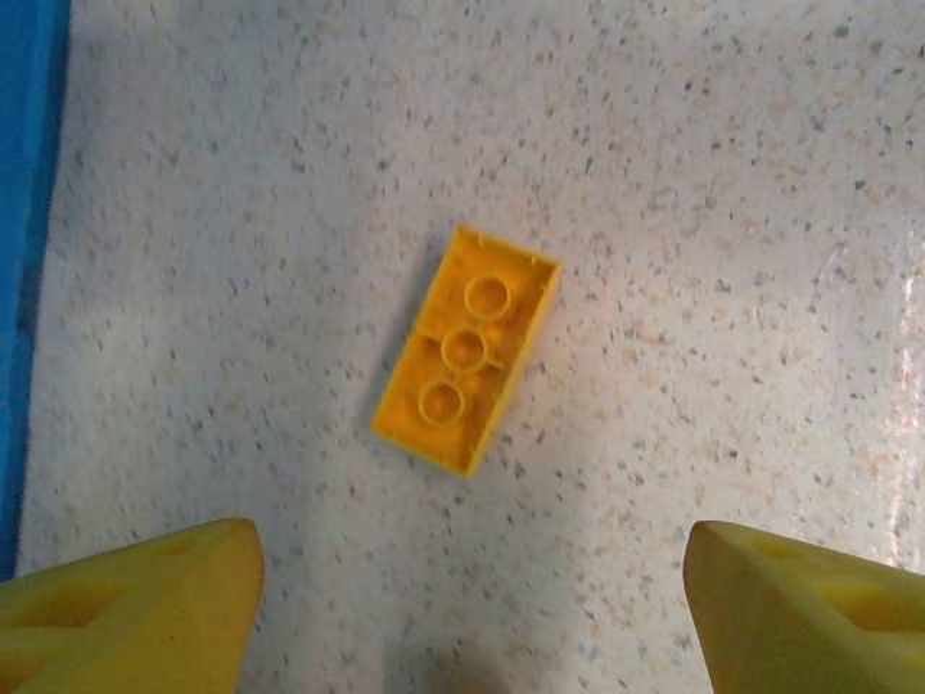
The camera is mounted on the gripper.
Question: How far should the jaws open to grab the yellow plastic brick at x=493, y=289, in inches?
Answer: about 1.3 in

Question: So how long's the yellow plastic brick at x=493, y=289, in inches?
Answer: about 2.5 in

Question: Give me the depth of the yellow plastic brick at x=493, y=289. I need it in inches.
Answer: about 6.2 in

